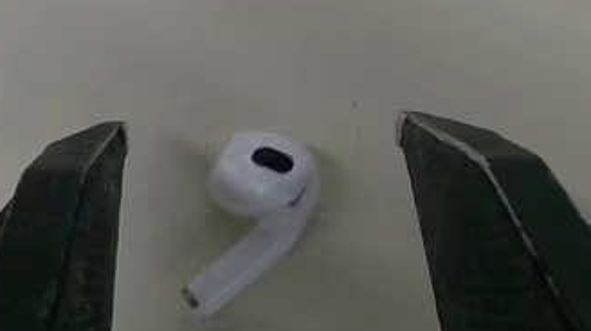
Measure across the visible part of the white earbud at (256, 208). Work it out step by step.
True size ≈ 2.6 cm
Edges: (238, 292), (274, 133)
Size in the image = √((274 - 238)² + (292 - 133)²) = 163 px
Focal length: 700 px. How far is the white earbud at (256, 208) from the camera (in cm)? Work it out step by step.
Depth = focal length × true size / size in the image = 700 × 2.6 / 163 = 11.2 cm
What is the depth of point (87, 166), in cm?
7.7
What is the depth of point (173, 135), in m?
0.119
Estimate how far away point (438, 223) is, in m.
0.087
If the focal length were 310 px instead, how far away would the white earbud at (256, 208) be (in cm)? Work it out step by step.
Depth = focal length × true size / size in the image = 310 × 2.6 / 163 = 4.9 cm
